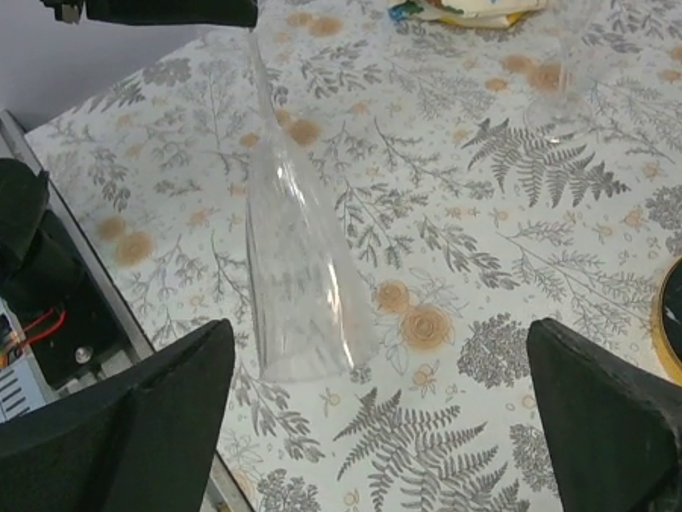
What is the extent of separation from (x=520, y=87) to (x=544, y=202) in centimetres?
15.4

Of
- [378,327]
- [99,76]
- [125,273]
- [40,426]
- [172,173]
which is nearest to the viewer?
[40,426]

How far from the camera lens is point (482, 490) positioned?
0.392 meters

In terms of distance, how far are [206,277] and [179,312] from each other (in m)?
0.039

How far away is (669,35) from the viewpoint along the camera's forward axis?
1.981 feet

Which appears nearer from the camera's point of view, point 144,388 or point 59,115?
point 144,388

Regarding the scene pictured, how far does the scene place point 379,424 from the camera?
1.419 feet

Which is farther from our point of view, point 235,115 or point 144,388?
point 235,115

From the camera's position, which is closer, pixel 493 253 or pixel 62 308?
pixel 493 253

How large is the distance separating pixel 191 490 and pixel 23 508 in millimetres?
57

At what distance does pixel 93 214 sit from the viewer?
2.006ft

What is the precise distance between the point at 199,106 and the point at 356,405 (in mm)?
402

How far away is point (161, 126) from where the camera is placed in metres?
0.670

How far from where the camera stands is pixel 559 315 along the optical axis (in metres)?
0.451

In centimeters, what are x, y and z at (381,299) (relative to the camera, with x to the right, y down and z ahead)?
(3.4, 3.6, 49.1)

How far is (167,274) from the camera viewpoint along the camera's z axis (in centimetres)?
54.9

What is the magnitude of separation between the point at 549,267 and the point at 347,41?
14.88 inches

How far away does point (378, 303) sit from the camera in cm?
48.9

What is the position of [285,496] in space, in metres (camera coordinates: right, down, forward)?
(-0.038, 0.168, 0.417)

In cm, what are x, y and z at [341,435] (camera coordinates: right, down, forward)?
(0.1, 13.1, 43.4)

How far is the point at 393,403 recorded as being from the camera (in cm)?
43.9

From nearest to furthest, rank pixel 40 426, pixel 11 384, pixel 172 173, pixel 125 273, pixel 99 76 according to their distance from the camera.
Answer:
1. pixel 40 426
2. pixel 11 384
3. pixel 125 273
4. pixel 172 173
5. pixel 99 76

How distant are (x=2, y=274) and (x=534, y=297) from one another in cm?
41.1
